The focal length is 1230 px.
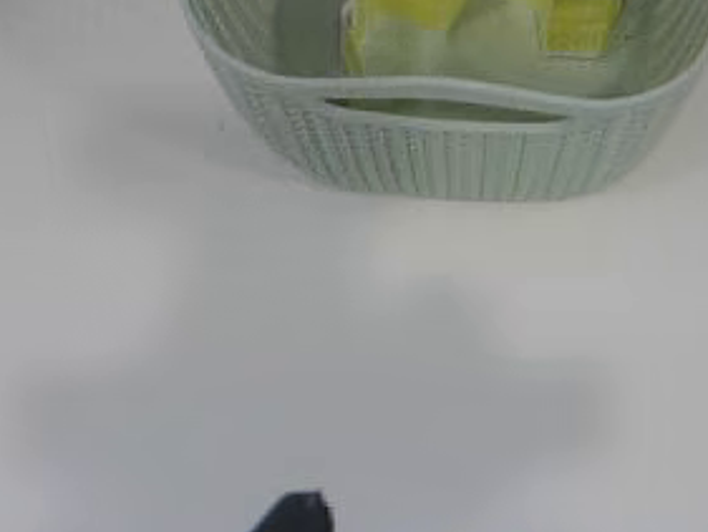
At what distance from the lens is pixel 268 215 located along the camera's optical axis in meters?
0.41

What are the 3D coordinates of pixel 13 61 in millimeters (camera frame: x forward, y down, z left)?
(445, -70, 114)

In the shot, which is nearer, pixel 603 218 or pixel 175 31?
pixel 603 218

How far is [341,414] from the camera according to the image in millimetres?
386

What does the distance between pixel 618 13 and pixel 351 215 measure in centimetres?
11.8

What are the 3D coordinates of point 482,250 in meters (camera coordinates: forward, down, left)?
(0.404, -0.005, -0.042)

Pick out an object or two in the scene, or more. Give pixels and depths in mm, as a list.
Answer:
- basket [454, 137]: 340 mm

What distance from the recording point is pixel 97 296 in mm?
408

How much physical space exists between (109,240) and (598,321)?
160 millimetres

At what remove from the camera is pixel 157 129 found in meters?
0.43

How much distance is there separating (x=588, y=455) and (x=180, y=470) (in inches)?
4.85

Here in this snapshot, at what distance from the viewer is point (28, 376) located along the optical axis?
0.40 meters

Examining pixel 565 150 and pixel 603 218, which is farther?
pixel 603 218

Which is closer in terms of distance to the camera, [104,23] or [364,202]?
[364,202]

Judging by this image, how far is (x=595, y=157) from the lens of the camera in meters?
0.35

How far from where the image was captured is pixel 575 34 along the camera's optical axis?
418 millimetres

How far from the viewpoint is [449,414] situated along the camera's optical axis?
383 mm

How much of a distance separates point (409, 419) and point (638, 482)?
7.3 centimetres
